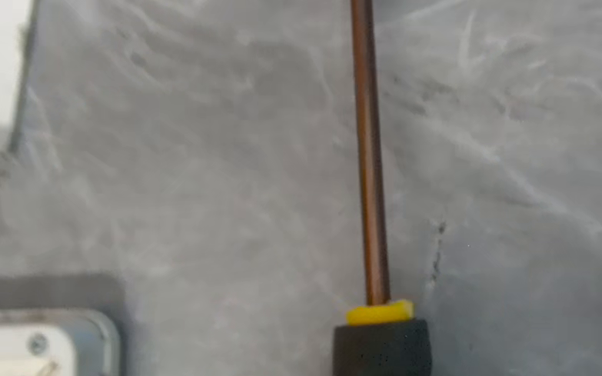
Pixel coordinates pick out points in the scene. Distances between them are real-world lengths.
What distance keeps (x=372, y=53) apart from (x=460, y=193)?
0.036 metres

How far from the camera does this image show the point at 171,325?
0.415 feet

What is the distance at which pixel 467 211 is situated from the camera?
0.366ft

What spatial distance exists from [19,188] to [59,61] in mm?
30

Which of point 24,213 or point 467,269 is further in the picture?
point 24,213

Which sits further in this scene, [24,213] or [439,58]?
[24,213]

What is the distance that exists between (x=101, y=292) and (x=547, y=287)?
0.333 feet

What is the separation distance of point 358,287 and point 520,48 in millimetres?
64

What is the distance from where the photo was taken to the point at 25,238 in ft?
0.454

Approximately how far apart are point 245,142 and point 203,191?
14mm

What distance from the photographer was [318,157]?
12.2 centimetres

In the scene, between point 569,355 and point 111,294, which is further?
point 111,294

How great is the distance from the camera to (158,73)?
5.33 inches

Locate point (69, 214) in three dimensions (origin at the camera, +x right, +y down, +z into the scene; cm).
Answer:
(-5.2, 0.6, 13.6)

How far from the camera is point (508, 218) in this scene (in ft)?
0.358

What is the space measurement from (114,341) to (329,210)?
0.176 ft

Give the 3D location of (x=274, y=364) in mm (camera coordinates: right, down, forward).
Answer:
(-5, 37, 119)

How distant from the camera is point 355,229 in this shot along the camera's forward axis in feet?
0.387

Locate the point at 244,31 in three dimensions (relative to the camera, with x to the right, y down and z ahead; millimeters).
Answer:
(-12, -35, 131)

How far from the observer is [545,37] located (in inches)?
4.40

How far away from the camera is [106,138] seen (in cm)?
13.6
